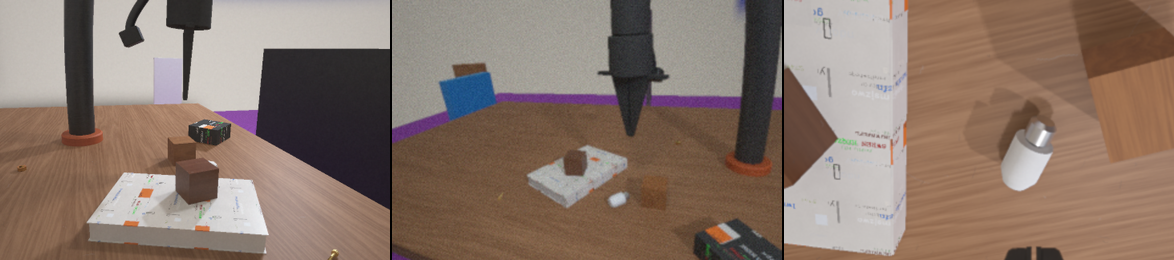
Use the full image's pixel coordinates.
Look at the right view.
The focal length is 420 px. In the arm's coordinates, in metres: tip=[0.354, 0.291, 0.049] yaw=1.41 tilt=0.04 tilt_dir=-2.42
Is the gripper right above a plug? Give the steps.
Plug: at (1029, 153)
Where the gripper would land: (1041, 81)
Error right in the picture ~ -0.006 m
Error up in the picture ~ -0.032 m
Picture right, in the arm's axes = (cos(yaw), sin(yaw)) = (cos(1.41), sin(1.41)) = (0.160, 0.987)
Picture up, in the arm's axes = (-sin(yaw), cos(yaw)) = (-0.987, 0.160)
Move = error right * picture right + error up * picture up = -0.006 * (0.160, 0.987) + (-0.032) * (-0.987, 0.160) = (0.031, -0.011) m
New position = tip + move = (0.354, 0.291) + (0.031, -0.011) = (0.385, 0.280) m
Distance to move = sqrt(0.031**2 + (-0.011)**2) = 0.033 m
Lined up (within 0.02 m)? 0.033 >= 0.02, so no
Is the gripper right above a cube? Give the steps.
Cube: at (1144, 94)
Where the gripper would land: (1041, 81)
Error right in the picture ~ 0.045 m
Error up in the picture ~ 0.011 m (measured in the arm's xy plane; from this camera angle, the point appears below the landing spot)
Picture right, in the arm's axes = (cos(yaw), sin(yaw)) = (cos(1.41), sin(1.41)) = (0.160, 0.987)
Picture up, in the arm's axes = (-sin(yaw), cos(yaw)) = (-0.987, 0.160)
Move = error right * picture right + error up * picture up = 0.045 * (0.160, 0.987) + 0.011 * (-0.987, 0.160) = (-0.004, 0.046) m
New position = tip + move = (0.354, 0.291) + (-0.004, 0.046) = (0.350, 0.337) m
Distance to move = sqrt((-0.004)**2 + 0.046**2) = 0.046 m
Lined up (within 0.02 m)? 0.046 >= 0.02, so no
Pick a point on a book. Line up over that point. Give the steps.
Book: at (823, 21)
Where the gripper would land: (1041, 81)
Error right in the picture ~ -0.100 m
Error up in the picture ~ 0.037 m
Picture right, in the arm's axes = (cos(yaw), sin(yaw)) = (cos(1.41), sin(1.41)) = (0.160, 0.987)
Picture up, in the arm's axes = (-sin(yaw), cos(yaw)) = (-0.987, 0.160)
Move = error right * picture right + error up * picture up = -0.100 * (0.160, 0.987) + 0.037 * (-0.987, 0.160) = (-0.053, -0.093) m
New position = tip + move = (0.354, 0.291) + (-0.053, -0.093) = (0.301, 0.198) m
Distance to move = sqrt((-0.053)**2 + (-0.093)**2) = 0.107 m
Lined up before the move (within 0.02 m)? 0.107 >= 0.02, so no
